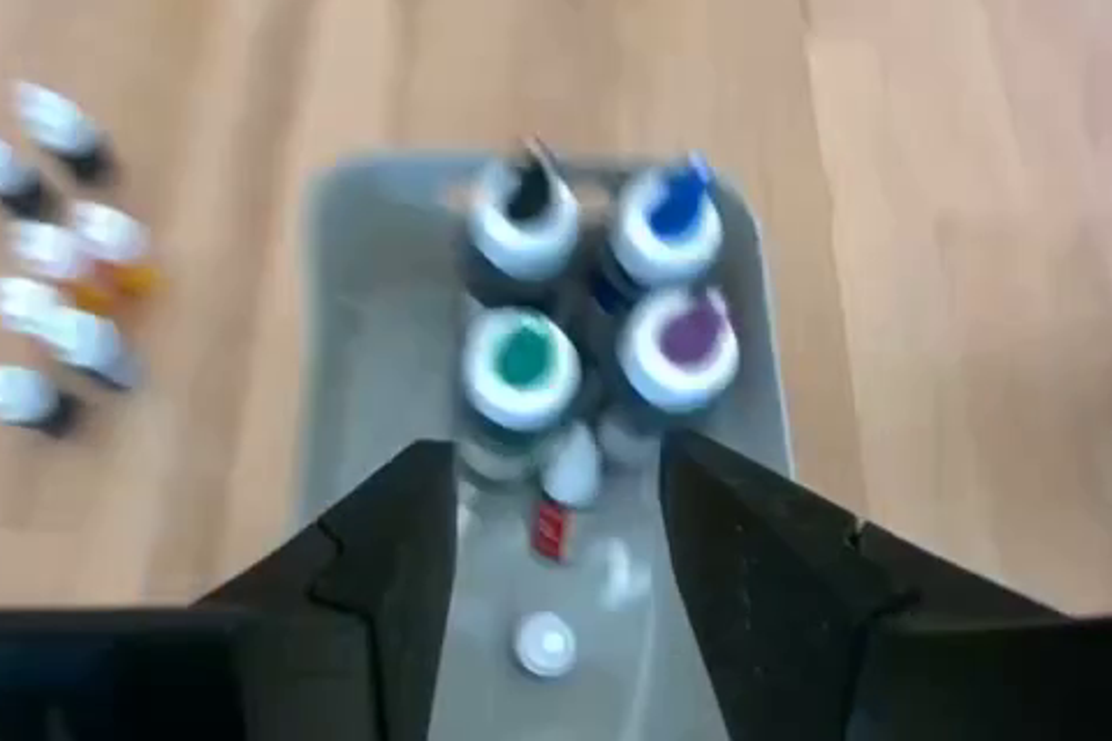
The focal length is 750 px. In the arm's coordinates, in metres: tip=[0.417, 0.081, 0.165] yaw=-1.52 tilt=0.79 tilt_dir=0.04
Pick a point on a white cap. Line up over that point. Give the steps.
White cap: pixel (543, 635)
Spot straight below the gripper: (508, 578)
Gap right in the picture ≈ 0.009 m
Gap up in the picture ≈ -0.019 m
Picture right, in the arm's axes = (cos(yaw), sin(yaw)) = (cos(-1.52), sin(-1.52)) = (0.051, -0.999)
Picture up, in the arm's axes = (-sin(yaw), cos(yaw)) = (0.999, 0.051)
Move = gap right × picture right + gap up × picture up = 0.009 × (0.051, -0.999) + (-0.019) × (0.999, 0.051) = (-0.019, -0.010) m
Goal = tip + move = (0.417, 0.081) + (-0.019, -0.010) = (0.398, 0.071) m
Distance to move = √((-0.019)² + (-0.010)²) = 0.021 m
Lined up to begin with (within 0.02 m)? 0.021 ≥ 0.02, so no
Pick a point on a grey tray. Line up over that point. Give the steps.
Grey tray: pixel (388, 197)
Spot straight below the gripper: (508, 578)
Gap right in the picture ≈ -0.041 m
Gap up in the picture ≈ 0.107 m
Picture right, in the arm's axes = (cos(yaw), sin(yaw)) = (cos(-1.52), sin(-1.52)) = (0.051, -0.999)
Picture up, in the arm's axes = (-sin(yaw), cos(yaw)) = (0.999, 0.051)
Move = gap right × picture right + gap up × picture up = -0.041 × (0.051, -0.999) + 0.107 × (0.999, 0.051) = (0.105, 0.046) m
Goal = tip + move = (0.417, 0.081) + (0.105, 0.046) = (0.522, 0.127) m
Distance to move = √(0.105² + 0.046²) = 0.115 m
Lined up to begin with (within 0.02 m)? 0.115 ≥ 0.02, so no
